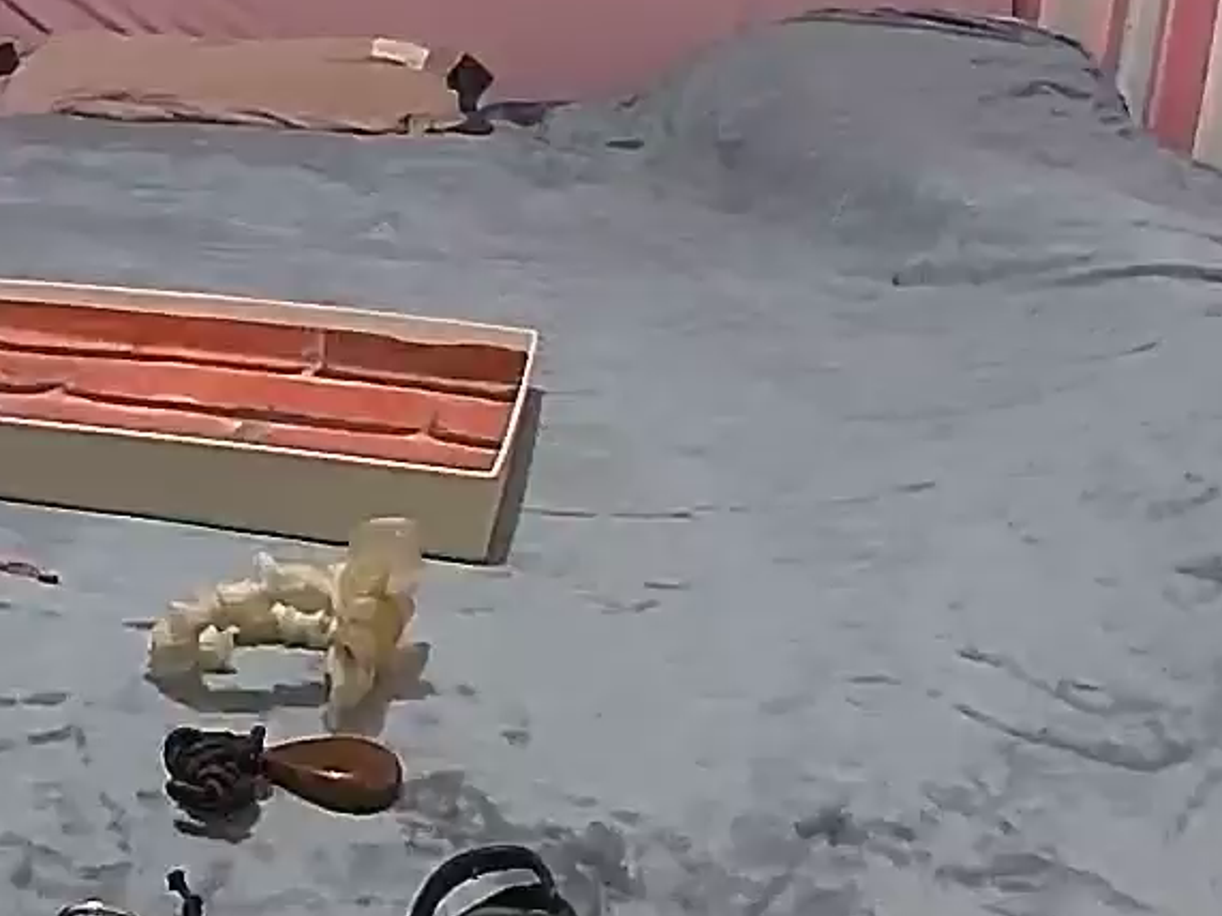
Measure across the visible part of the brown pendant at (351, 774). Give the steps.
Physical span ≈ 3.8 cm
Edge pixels: (261, 764), (401, 780)
Span in pixels = √((401 − 261)² + (780 − 764)²) = 141 px
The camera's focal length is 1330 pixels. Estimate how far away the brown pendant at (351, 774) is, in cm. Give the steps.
Depth = focal length × physical span / span in pixels = 1330 × 3.8 / 141 = 35.8 cm
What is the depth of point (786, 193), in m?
1.31
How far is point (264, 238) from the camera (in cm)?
100.2
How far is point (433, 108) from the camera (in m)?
1.80
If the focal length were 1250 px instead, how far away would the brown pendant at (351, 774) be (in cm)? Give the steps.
Depth = focal length × physical span / span in pixels = 1250 × 3.8 / 141 = 33.7 cm
